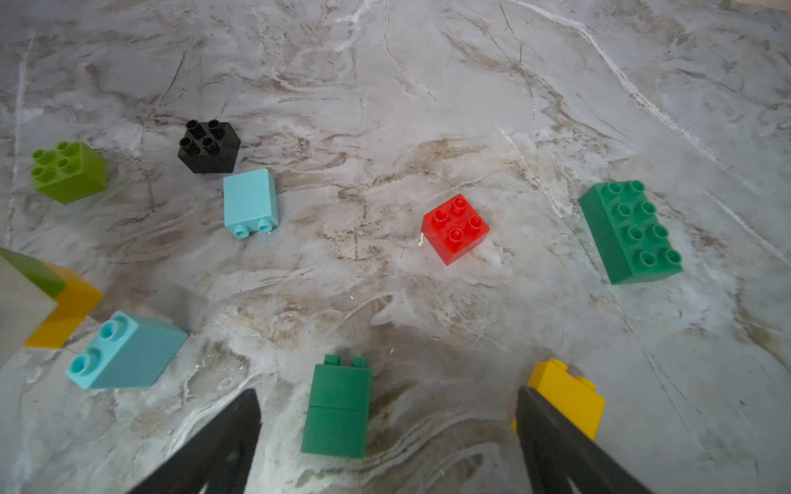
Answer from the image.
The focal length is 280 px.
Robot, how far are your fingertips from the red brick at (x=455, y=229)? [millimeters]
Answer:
108 millimeters
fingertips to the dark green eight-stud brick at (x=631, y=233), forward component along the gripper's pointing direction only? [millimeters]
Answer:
102 millimeters
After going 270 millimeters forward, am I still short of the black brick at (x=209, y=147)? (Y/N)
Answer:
N
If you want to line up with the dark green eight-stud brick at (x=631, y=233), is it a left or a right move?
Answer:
Right
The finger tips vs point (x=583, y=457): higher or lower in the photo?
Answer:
Higher
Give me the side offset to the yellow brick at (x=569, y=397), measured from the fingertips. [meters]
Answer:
0.094 meters right
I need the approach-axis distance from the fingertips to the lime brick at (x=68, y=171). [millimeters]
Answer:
133 millimeters
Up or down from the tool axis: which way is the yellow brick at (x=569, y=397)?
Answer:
Down
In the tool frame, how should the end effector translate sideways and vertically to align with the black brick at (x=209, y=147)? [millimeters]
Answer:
133 millimeters left; 57 millimeters up
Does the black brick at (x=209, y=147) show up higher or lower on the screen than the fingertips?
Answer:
Higher
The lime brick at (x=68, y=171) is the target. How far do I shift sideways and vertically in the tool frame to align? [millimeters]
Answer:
230 millimeters left; 44 millimeters up
